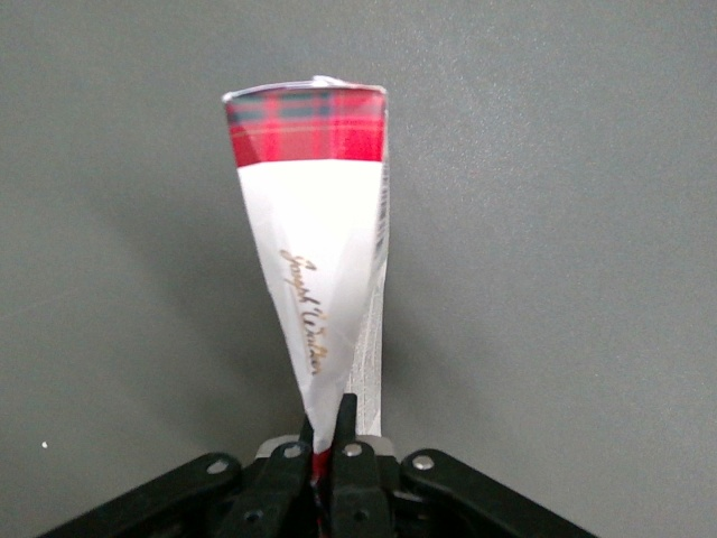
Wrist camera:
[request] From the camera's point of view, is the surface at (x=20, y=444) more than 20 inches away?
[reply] No
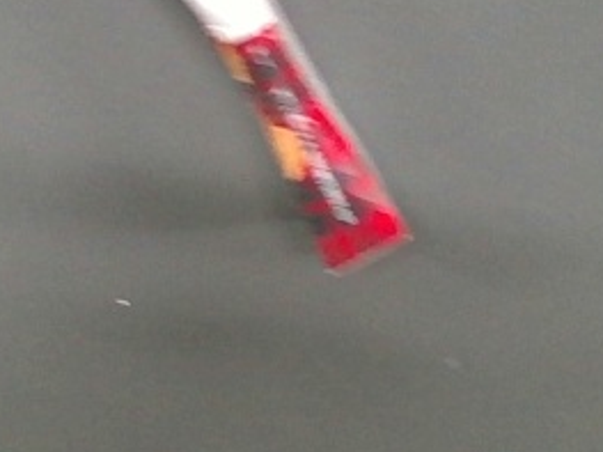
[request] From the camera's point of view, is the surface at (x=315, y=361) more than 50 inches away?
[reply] No
